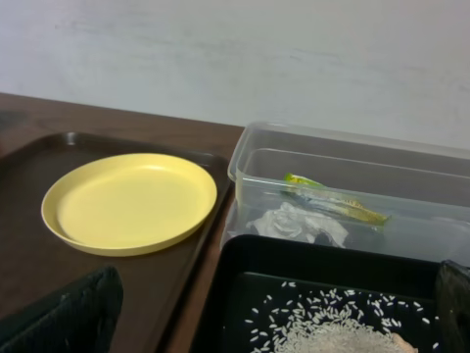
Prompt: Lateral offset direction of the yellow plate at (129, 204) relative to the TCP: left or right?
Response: From what I can see, left.

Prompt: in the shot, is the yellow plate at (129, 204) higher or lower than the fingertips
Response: The yellow plate at (129, 204) is higher in the shot.

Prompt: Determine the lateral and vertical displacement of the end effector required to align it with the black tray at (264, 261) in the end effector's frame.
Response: Aligning the claw with the black tray at (264, 261) in gripper coordinates takes 0.7 cm to the left and 13.0 cm down.

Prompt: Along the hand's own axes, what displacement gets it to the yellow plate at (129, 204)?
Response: Move the gripper 17.0 cm to the left, 11.6 cm down and 25.4 cm forward.

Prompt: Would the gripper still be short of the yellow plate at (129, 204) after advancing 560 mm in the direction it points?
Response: Nope.

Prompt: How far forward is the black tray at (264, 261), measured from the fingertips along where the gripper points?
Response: 17.1 cm ahead.

